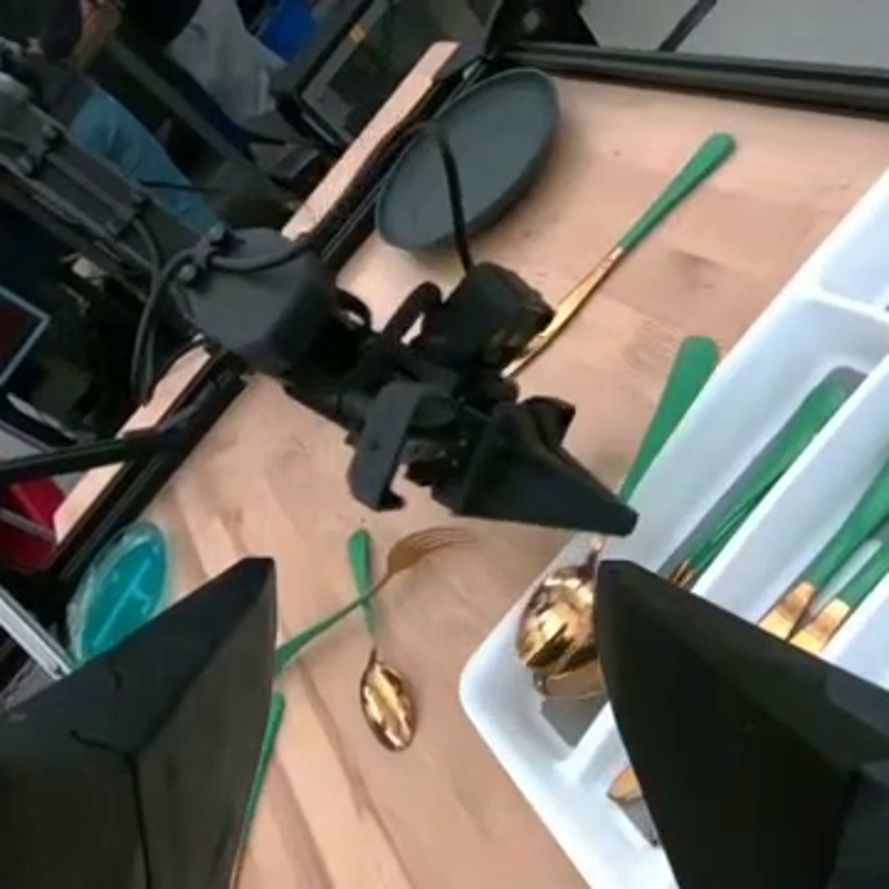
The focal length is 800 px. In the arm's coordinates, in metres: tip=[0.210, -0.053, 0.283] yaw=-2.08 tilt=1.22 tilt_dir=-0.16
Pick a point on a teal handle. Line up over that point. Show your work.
Teal handle: at (660, 428)
Spot straight below the gripper: right of the picture
Gap right in the picture: about -0.039 m
Gap up in the picture: about 0.223 m
Picture right, in the arm's axes = (cos(yaw), sin(yaw)) = (cos(-2.08), sin(-2.08)) = (-0.487, -0.873)
Picture up, in the arm's axes = (-sin(yaw), cos(yaw)) = (0.873, -0.487)
Move = gap right * picture right + gap up * picture up = -0.039 * (-0.487, -0.873) + 0.223 * (0.873, -0.487) = (0.214, -0.075) m
Goal = tip + move = (0.210, -0.053) + (0.214, -0.075) = (0.424, -0.128) m
Length of the move = sqrt(0.214^2 + (-0.075)^2) = 0.227 m
Lined up to begin with (within 0.02 m)? 0.227 >= 0.02, so no
